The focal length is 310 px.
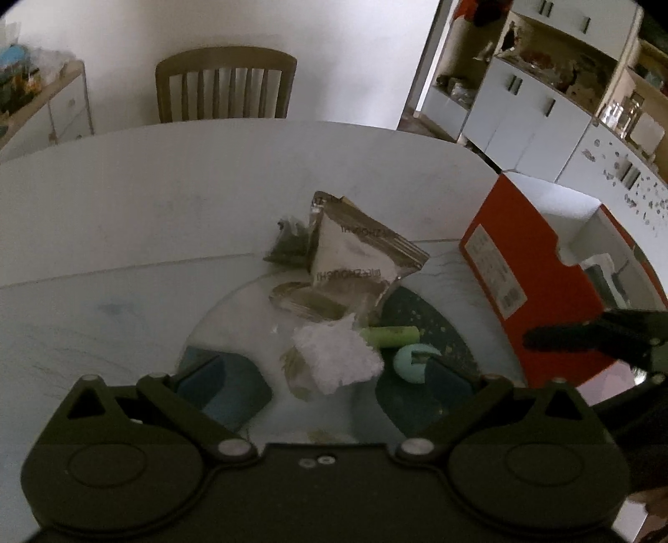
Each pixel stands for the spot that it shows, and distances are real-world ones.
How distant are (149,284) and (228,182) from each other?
0.510 ft

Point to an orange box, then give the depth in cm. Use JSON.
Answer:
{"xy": [526, 272], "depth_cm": 24.2}

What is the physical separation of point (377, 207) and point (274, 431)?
0.861 feet

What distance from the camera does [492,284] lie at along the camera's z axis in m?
0.287

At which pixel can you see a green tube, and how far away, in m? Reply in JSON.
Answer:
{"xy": [390, 336], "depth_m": 0.223}

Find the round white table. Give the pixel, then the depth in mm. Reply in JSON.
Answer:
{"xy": [125, 217], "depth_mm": 268}

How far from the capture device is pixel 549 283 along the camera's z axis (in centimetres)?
21.7

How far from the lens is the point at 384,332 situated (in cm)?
22.3

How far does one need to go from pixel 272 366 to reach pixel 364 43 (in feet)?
3.840

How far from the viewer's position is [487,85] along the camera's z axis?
1.803 m

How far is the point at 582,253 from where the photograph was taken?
14.97 inches

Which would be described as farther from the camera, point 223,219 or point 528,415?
point 223,219

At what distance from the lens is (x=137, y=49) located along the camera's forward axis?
64.5 cm

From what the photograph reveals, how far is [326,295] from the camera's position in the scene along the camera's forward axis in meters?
0.218

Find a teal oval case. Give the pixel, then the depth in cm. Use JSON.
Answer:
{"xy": [411, 364], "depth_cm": 21.1}

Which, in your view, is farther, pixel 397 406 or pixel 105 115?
pixel 105 115

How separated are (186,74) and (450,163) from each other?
2.676ft

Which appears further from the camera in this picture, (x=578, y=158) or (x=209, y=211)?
(x=578, y=158)

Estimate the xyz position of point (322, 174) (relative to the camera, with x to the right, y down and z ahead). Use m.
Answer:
(-0.008, -0.137, 0.369)

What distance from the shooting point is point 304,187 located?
34.5 centimetres

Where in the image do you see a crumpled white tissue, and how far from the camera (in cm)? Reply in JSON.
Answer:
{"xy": [336, 359], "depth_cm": 19.3}

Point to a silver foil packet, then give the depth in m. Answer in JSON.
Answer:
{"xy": [359, 261], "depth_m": 0.217}

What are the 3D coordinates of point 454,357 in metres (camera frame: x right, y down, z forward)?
(0.106, 0.061, 0.243)
